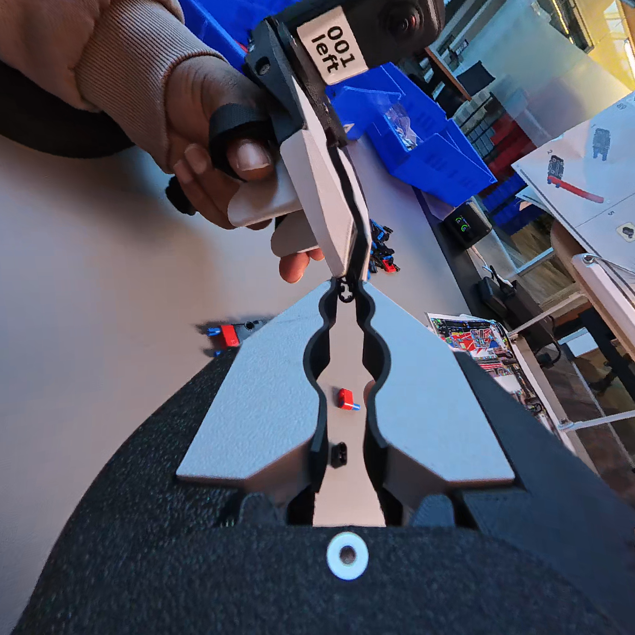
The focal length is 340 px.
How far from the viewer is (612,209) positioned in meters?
0.348

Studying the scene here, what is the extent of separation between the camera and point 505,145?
459.7cm

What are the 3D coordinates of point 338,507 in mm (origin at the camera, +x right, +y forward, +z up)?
(15, 211, -117)

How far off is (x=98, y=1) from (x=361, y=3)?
13.7cm

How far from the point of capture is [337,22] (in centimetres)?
19.3

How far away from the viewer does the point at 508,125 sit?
4535 mm

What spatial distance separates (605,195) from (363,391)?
35.6 centimetres

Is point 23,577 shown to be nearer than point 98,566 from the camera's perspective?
No

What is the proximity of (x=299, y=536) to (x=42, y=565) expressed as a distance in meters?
0.137

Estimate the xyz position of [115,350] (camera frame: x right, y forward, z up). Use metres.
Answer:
(-0.102, 0.188, -0.017)

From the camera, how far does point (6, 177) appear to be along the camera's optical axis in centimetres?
20.4

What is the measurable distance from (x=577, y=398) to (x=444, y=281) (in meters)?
3.160

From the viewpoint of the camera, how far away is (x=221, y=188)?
0.670ft

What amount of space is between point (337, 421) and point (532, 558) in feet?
0.668

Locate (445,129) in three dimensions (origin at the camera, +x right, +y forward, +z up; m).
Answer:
(0.317, 0.811, 0.460)

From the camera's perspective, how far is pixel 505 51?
458.4cm

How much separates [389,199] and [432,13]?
0.372 meters

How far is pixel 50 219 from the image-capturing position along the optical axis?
20.5 cm

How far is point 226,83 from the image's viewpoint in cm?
18.6
